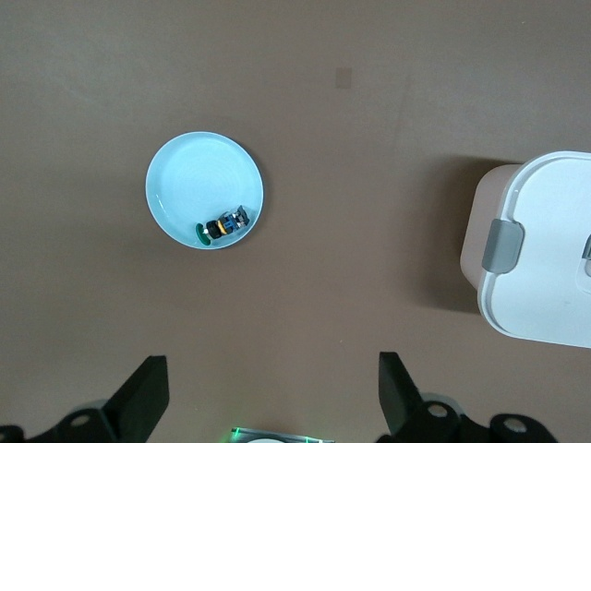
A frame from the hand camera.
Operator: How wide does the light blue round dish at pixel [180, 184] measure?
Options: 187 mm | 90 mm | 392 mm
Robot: 187 mm
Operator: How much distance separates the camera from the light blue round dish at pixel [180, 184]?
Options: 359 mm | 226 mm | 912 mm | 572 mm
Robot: 572 mm
